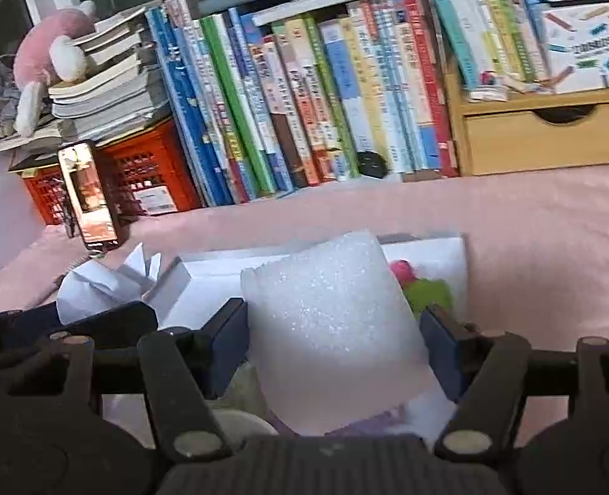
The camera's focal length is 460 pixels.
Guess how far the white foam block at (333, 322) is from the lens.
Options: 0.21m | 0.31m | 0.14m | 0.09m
0.14m
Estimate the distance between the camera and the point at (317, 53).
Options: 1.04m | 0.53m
0.53m
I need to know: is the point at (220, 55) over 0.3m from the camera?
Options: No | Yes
Yes
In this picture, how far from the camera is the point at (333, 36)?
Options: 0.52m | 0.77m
0.52m
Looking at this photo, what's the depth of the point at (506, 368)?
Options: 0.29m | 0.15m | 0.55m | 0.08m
0.08m
